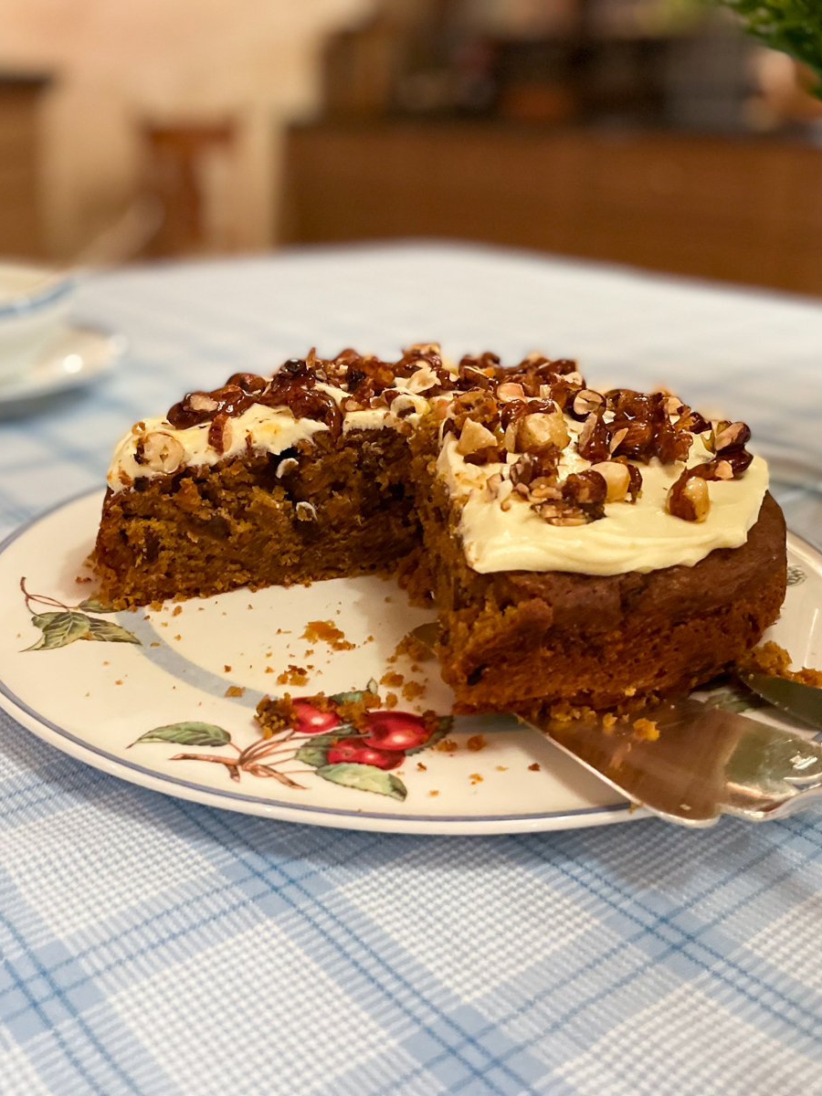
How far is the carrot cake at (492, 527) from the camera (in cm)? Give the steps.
Endpoints: (132, 427), (774, 618)
Real size: about 22.7 cm
Size in pixels = sqrt((774 - 132)^2 + (618 - 427)^2) = 670 px
Focal length: about 1120 px
Distance = focal length * real size / size in pixels = 1120 * 22.7 / 670 = 37.9 cm
